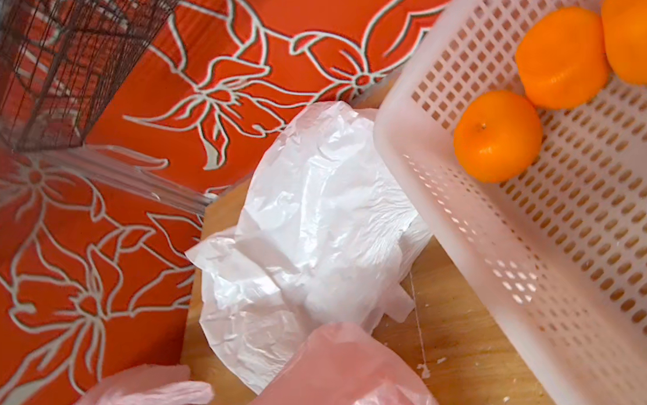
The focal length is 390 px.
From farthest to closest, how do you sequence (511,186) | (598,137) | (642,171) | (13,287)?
1. (13,287)
2. (511,186)
3. (598,137)
4. (642,171)

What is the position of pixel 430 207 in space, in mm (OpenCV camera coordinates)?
(81, 4, 283)

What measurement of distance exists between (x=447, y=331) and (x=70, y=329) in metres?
0.673

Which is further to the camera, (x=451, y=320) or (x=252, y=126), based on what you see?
(x=252, y=126)

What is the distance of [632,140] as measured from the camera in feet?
0.906

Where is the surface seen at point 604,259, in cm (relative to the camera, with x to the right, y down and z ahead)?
(21.1, 3.9, 26.2)

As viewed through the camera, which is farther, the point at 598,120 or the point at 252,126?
the point at 252,126

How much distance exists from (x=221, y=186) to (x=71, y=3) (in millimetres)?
412

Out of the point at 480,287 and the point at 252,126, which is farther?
the point at 252,126

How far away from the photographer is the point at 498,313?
0.703 ft

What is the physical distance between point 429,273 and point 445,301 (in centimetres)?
3.6

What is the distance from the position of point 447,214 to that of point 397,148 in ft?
0.281

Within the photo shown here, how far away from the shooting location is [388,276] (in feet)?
1.393

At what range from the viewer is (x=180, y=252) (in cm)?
90.6

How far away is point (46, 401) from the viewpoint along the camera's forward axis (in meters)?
0.679

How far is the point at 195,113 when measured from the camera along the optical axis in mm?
709

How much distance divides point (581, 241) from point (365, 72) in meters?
0.398

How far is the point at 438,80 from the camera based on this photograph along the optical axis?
35.5 cm

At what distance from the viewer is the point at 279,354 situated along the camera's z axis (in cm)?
49.1

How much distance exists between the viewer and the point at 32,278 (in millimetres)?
728

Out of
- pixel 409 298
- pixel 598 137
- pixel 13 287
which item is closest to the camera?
pixel 598 137

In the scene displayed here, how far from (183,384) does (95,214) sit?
17.11 inches

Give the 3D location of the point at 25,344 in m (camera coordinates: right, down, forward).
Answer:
(-0.467, 0.216, 0.689)
